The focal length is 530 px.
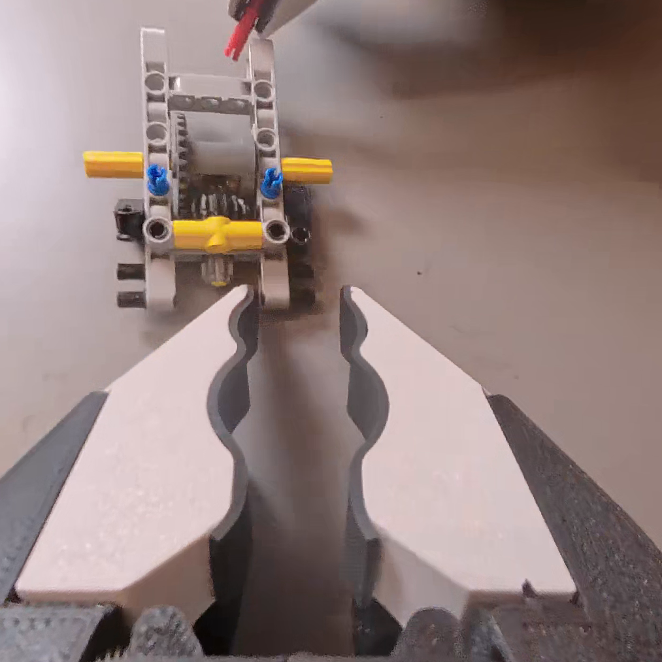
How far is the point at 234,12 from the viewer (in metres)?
0.162

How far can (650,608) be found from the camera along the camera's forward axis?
64 mm

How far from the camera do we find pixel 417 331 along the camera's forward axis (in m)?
0.168

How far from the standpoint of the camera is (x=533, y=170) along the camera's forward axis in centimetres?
19.9

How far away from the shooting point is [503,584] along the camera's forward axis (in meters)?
0.065

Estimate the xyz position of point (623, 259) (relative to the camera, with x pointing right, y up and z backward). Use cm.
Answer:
(10.1, 2.5, -19.3)

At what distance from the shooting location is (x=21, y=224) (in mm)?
155

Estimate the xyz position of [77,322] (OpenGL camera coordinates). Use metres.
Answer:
(-0.074, 0.002, -0.148)

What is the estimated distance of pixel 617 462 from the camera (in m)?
0.165

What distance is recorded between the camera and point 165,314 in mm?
154

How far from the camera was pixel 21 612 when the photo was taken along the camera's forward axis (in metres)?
0.058
